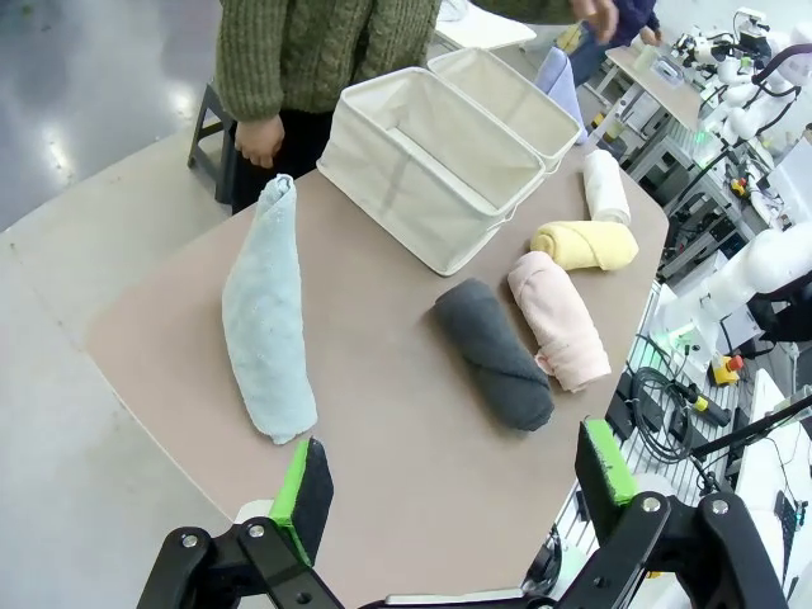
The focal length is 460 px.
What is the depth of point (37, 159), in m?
1.40
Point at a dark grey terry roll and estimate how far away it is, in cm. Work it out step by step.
Position in the image: (509, 377)
Endpoints: (452, 288), (540, 426)
Span in pixels = √((540 − 452)² + (426 − 288)²) = 164 px
Real span ≈ 20.7 cm
Depth = focal length × real span ÷ span in pixels = 460 × 20.7 ÷ 164 = 58.1 cm
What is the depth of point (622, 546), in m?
0.07
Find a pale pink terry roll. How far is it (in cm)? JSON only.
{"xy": [574, 355], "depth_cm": 61.2}
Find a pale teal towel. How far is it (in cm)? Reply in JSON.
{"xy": [263, 286], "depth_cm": 40.7}
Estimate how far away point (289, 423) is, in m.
0.46
